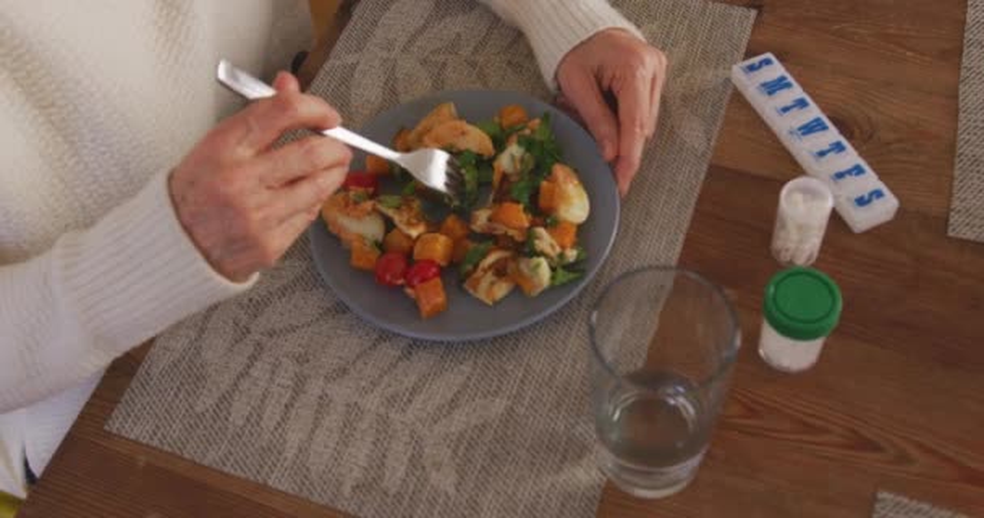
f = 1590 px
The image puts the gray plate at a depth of 105.6 cm.
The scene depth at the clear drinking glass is 101.6 cm.
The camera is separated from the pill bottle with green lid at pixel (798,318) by 96.6 cm.
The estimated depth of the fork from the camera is 108.4 cm.
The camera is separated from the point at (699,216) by 108.6 cm.
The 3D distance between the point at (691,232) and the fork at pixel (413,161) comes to 19.6 cm.
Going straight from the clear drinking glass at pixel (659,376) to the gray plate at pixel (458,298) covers 14.4 cm.
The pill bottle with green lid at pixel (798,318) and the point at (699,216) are 14.4 cm apart.
